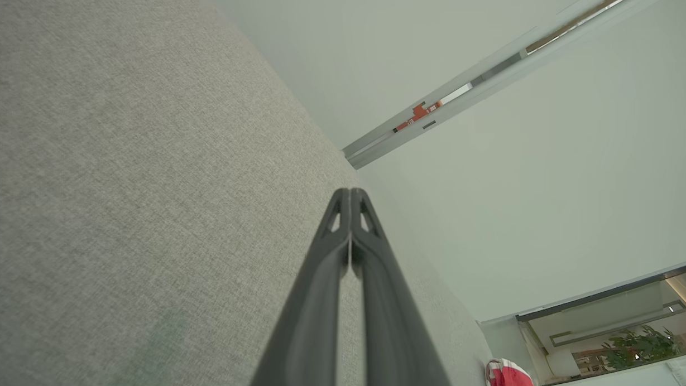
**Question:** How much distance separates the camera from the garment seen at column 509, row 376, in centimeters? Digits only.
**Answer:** 48.5

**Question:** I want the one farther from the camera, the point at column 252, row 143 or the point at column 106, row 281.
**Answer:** point at column 252, row 143

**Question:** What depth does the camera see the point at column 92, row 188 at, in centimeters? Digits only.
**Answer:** 13.9

